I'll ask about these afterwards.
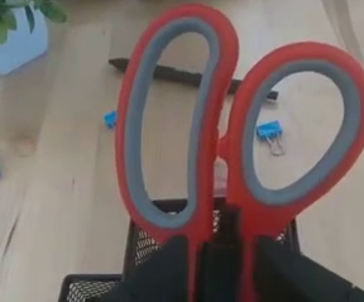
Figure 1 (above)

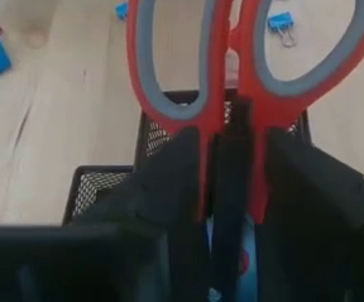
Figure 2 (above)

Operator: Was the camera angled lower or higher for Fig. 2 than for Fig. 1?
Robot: Lower
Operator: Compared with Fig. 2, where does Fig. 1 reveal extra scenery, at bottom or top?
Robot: Top
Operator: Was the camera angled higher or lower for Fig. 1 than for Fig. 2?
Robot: Higher
